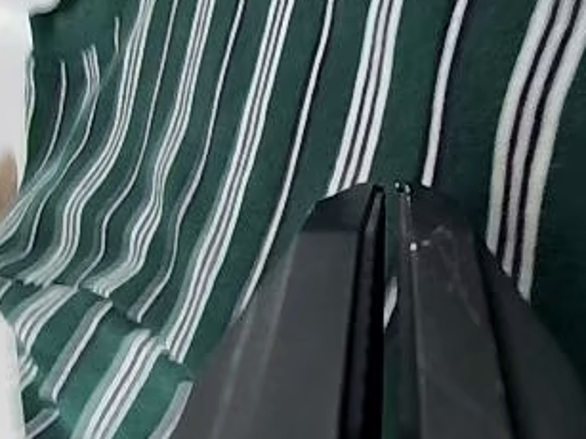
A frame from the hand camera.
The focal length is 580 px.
What's the z-distance of the spot at pixel (476, 102) from the camera?
About 0.097 metres.
How far back from the lens is the spot at pixel (144, 397)?
About 0.158 metres.
depth check: the spot at pixel (147, 325) vs the spot at pixel (472, 243), which is farther
The spot at pixel (147, 325).
From the camera, how far is the spot at pixel (386, 39)?
About 0.121 metres.
